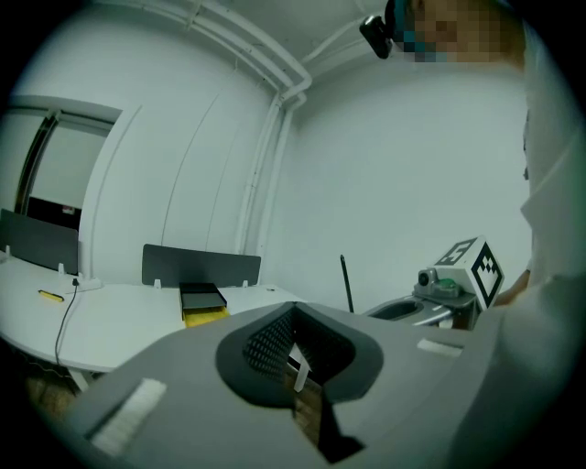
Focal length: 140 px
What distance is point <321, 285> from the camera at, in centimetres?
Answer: 97.2 cm
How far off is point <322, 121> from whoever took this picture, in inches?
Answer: 50.2 in
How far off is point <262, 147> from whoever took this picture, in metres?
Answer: 1.090 m
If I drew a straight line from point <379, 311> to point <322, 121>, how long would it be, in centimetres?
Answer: 178.3 cm
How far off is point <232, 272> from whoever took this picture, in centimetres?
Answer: 91.7 cm
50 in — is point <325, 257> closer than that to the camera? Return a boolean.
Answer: true
